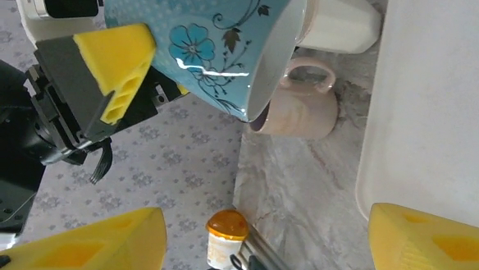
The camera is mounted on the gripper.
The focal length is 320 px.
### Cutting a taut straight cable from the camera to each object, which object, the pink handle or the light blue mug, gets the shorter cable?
the light blue mug

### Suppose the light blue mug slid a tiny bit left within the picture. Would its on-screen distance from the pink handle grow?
yes

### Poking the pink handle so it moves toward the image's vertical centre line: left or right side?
right

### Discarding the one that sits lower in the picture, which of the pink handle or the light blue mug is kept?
the light blue mug

